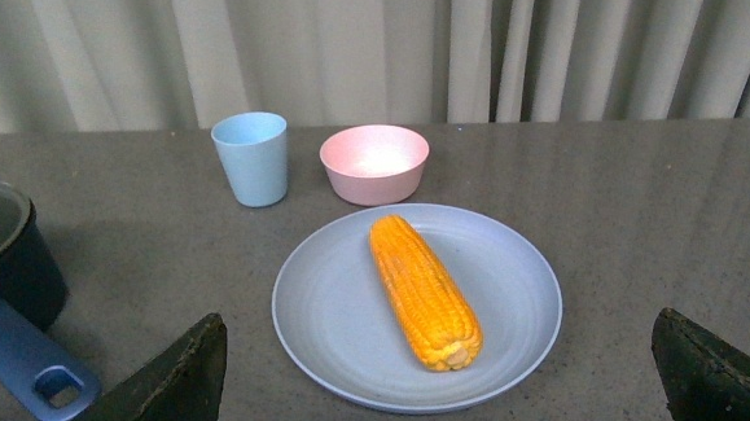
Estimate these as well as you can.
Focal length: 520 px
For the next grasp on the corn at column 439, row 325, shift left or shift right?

right

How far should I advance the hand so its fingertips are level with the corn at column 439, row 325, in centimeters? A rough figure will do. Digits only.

19

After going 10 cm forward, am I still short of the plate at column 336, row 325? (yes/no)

Yes.

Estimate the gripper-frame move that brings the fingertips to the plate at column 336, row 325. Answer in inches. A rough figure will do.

2 left, 8 down, 9 forward

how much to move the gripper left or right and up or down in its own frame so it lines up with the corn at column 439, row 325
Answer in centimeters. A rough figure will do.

2 right, 17 down

